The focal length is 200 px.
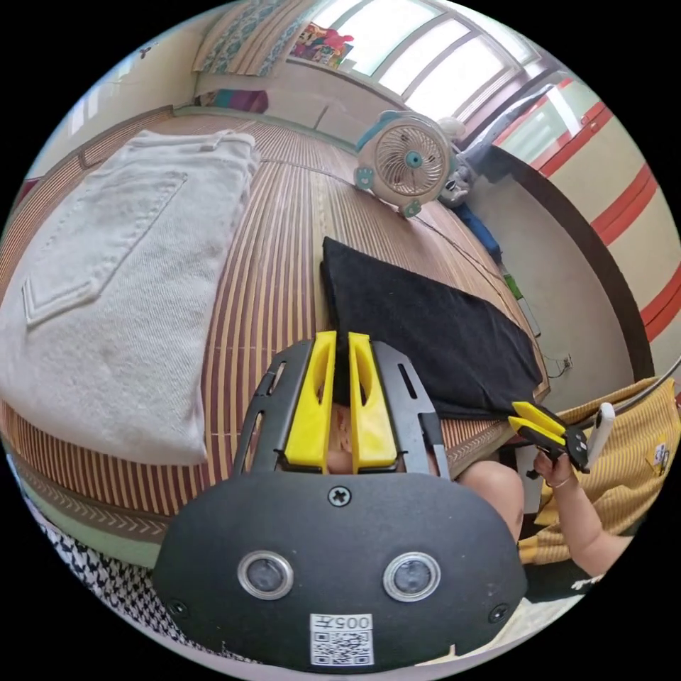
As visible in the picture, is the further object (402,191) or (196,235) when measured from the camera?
(402,191)

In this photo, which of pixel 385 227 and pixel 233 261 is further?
pixel 385 227

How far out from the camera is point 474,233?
50.31 inches

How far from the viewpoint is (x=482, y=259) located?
0.972m

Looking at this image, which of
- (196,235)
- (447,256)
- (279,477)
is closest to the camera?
(279,477)

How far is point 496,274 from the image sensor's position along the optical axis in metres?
1.022

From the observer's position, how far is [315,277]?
0.271 meters

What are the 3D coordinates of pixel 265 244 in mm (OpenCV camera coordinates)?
(-107, -141, 248)

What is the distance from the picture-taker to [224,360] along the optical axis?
6.81 inches

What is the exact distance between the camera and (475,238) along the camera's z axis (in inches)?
47.96

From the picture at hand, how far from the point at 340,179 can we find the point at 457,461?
77.1cm

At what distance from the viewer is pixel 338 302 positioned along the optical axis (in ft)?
0.844

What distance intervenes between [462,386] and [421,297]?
18.8cm

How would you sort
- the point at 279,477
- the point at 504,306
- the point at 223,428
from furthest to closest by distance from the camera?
the point at 504,306
the point at 223,428
the point at 279,477

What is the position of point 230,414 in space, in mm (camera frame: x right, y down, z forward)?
(-102, 63, 158)

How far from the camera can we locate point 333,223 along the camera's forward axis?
34.7 centimetres

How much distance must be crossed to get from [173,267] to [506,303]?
4.010 feet

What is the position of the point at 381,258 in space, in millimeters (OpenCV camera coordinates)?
(81, -176, 380)

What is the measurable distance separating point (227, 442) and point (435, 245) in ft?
2.501

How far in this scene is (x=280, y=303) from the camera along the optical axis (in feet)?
0.742

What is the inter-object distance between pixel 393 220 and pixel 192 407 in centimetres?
63.9

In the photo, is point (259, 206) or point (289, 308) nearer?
point (289, 308)

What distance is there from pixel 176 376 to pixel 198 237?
0.097 metres
